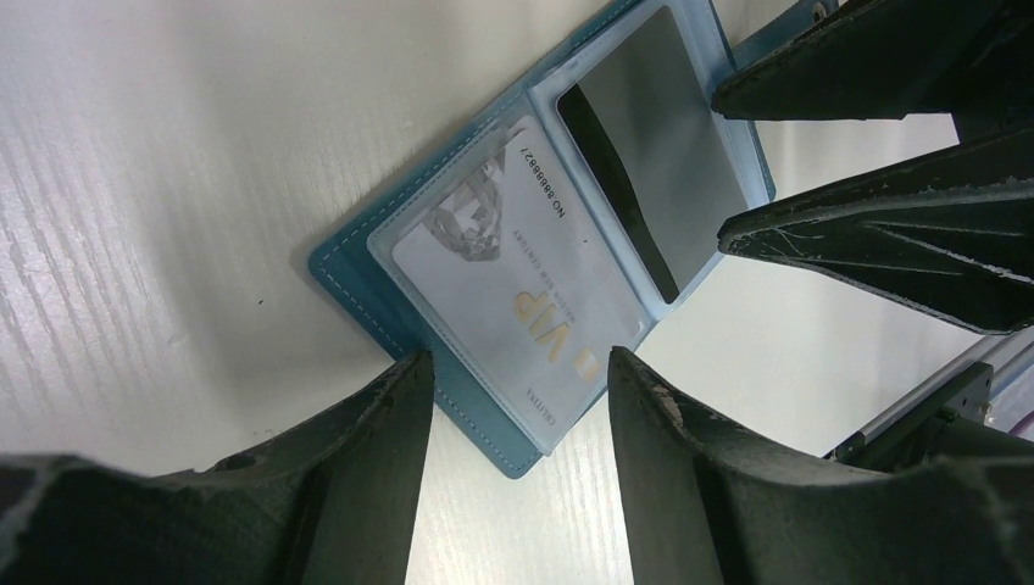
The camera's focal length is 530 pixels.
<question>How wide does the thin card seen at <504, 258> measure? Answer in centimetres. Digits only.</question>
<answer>5.7</answer>
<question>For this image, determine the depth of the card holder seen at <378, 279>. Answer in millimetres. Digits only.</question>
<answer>139</answer>
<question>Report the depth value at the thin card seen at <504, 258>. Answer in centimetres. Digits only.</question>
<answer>15.2</answer>
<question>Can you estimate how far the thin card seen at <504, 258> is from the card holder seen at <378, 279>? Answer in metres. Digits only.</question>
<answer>0.036</answer>
